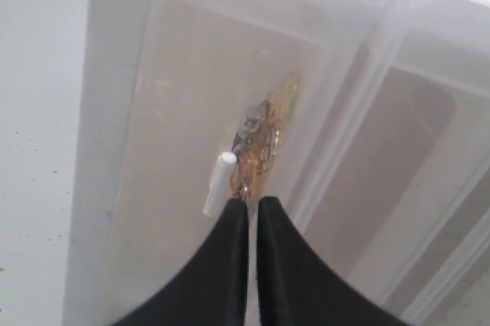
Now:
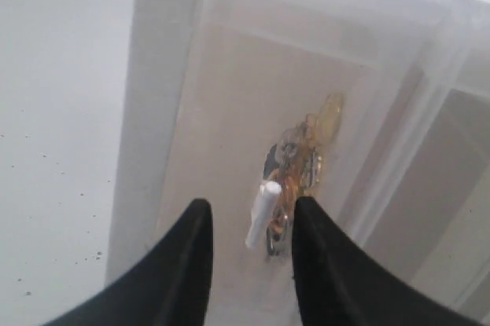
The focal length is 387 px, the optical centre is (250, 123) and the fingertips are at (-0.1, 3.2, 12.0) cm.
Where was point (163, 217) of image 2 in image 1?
[125, 185]
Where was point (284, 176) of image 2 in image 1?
[246, 150]
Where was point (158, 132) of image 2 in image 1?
[117, 102]
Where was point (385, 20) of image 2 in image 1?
[335, 1]
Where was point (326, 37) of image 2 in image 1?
[282, 16]
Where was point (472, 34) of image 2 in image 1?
[410, 15]
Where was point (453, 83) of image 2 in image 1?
[392, 61]
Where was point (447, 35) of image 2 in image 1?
[389, 16]
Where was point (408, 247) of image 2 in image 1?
[359, 219]
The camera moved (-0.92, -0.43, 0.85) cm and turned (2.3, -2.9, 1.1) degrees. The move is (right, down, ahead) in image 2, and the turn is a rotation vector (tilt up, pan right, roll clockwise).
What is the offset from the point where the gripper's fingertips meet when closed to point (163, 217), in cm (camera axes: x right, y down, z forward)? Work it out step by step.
In image 1: (125, 185)
Lens distortion: small
Without the rotation = (125, 185) rotated by (-2.3, 2.9, -1.1) degrees = (147, 202)
Shift in x = 147 - 163 = -16 px
Pixels from centre = 147 - 250 = -103 px
Depth = (focal length * move right - pixels from centre * move ahead) / shift = (387 * (-0.92) - (-103) * 0.85) / (-16) = (-356.04 - (-87.55)) / (-16) = -268.49 / (-16) = 16.8 cm
Right of the camera = (x - centre x) * depth / focal length = (163 - 250) * 16.8 / 387 = -3.8 cm
Down from the camera = (y - centre y) * depth / focal length = (217 - 123) * 16.8 / 387 = 4.1 cm
Offset = (right, down, depth) - fingertips = (-3.8, 4.1, 16.8) - (-0.1, 3.2, 12.0) = (-3.7, 0.9, 4.8) cm
Between the fingers? no
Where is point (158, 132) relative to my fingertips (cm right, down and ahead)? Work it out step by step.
In image 1: (117, 102)
Lens distortion: small
Without the rotation = (117, 102) rotated by (-2.3, 2.9, -1.1) degrees = (138, 120)
Shift in x = 138 - 158 = -20 px
Pixels from centre = 138 - 250 = -112 px
Depth = (focal length * move right - pixels from centre * move ahead) / shift = (387 * (-0.92) - (-112) * 0.85) / (-20) = (-356.04 - (-95.2)) / (-20) = -260.84 / (-20) = 13.0 cm
Right of the camera = (x - centre x) * depth / focal length = (158 - 250) * 13.0 / 387 = -3.1 cm
Down from the camera = (y - centre y) * depth / focal length = (132 - 123) * 13.0 / 387 = 0.3 cm
Offset = (right, down, depth) - fingertips = (-3.1, 0.3, 13.0) - (-0.1, 3.2, 12.0) = (-3.0, -2.9, 1.0) cm
Between the fingers? no
